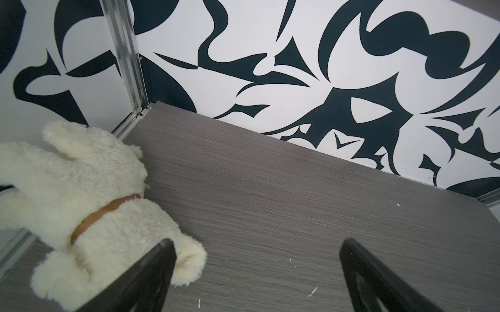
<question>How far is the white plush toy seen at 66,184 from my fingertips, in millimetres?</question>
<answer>241</answer>
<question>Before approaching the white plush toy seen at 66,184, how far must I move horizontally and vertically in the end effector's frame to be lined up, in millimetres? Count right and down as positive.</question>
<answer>[-216, 36]</answer>
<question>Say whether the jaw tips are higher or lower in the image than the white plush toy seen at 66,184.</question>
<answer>lower</answer>
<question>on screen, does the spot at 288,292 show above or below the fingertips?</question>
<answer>below</answer>
